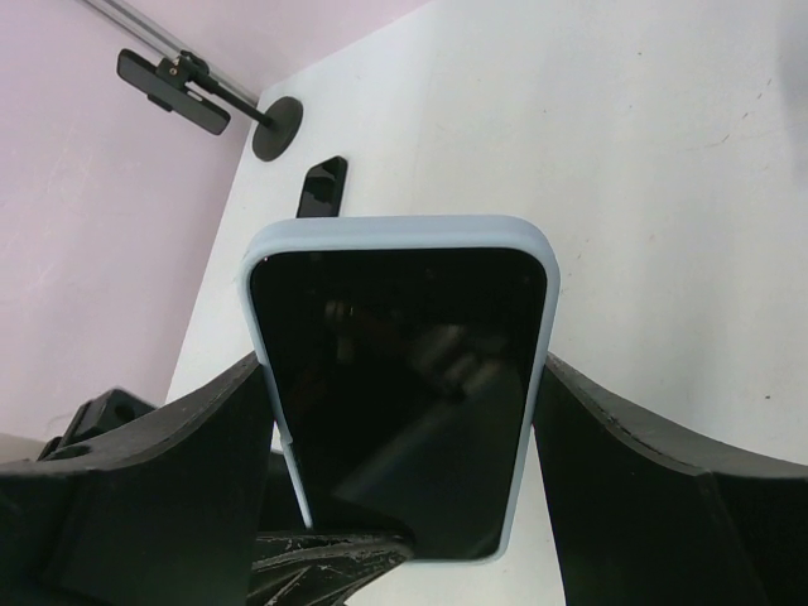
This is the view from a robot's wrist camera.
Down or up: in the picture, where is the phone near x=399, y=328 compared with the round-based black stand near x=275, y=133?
down
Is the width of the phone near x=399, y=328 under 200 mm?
Yes.
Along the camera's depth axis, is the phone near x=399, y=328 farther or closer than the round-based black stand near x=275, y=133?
closer
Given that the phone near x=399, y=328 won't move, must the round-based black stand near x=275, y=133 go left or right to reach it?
right
